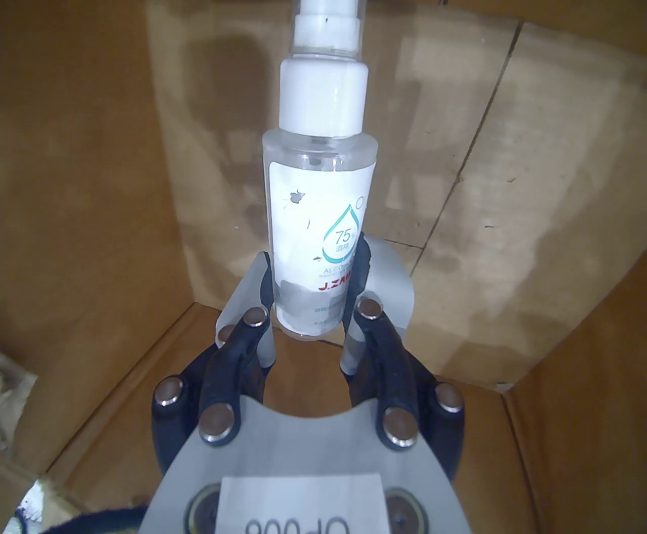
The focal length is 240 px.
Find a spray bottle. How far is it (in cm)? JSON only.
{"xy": [317, 158], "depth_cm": 7.2}
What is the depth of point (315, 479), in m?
0.051
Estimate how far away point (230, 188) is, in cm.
16.1
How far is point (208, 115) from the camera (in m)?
0.137
